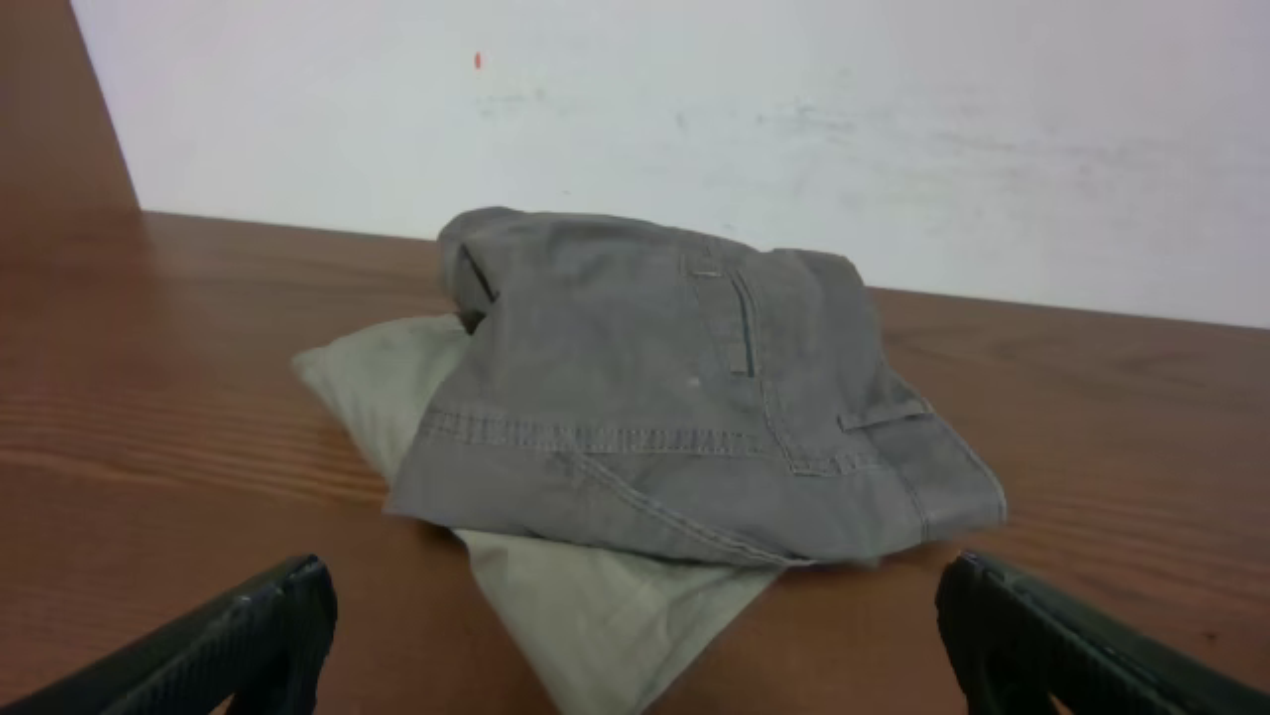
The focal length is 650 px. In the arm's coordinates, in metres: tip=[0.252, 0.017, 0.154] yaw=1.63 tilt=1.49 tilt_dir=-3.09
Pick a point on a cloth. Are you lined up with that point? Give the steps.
Cloth: at (677, 418)
Going straight down, the gripper lands: below the picture
Error right in the picture ≈ 0.024 m
Error up in the picture ≈ 0.145 m
Picture right, in the arm's axes = (cos(yaw), sin(yaw)) = (cos(1.63), sin(1.63)) = (-0.059, 0.998)
Picture up, in the arm's axes = (-sin(yaw), cos(yaw)) = (-0.998, -0.059)
Move = error right × picture right + error up × picture up = 0.024 × (-0.059, 0.998) + 0.145 × (-0.998, -0.059) = (-0.146, 0.015) m
Target = tip + move = (0.252, 0.017) + (-0.146, 0.015) = (0.106, 0.032) m
Distance to move = √((-0.146)² + 0.015²) = 0.147 m
Lined up (within 0.02 m)? 0.147 ≥ 0.02, so no
